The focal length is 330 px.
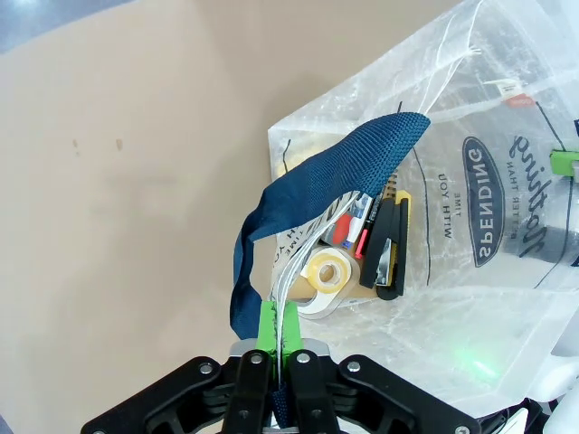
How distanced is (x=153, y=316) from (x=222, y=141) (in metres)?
0.224

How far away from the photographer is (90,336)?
1.108 ft

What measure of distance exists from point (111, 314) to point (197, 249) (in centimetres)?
13.4

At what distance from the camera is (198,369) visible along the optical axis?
9.7cm

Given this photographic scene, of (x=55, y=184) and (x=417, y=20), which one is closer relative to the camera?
(x=55, y=184)

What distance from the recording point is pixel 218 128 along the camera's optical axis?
1.213ft

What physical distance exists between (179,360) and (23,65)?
0.432 m

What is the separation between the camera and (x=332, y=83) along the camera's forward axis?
0.406 meters

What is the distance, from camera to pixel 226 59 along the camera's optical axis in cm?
36.5

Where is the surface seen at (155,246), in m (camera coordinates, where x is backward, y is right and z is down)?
(-0.357, -0.146, 0.026)

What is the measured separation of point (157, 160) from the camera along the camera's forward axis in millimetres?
353

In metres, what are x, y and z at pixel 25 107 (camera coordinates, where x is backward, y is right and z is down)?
(-0.296, -0.315, -0.144)

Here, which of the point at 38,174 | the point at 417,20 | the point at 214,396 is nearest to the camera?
the point at 214,396

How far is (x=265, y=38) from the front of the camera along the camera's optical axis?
1.235ft

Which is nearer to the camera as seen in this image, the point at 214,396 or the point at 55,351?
the point at 214,396

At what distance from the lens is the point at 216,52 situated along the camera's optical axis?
0.361 m

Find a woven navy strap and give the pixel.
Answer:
(317, 185)

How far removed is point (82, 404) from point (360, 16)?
26.63 inches
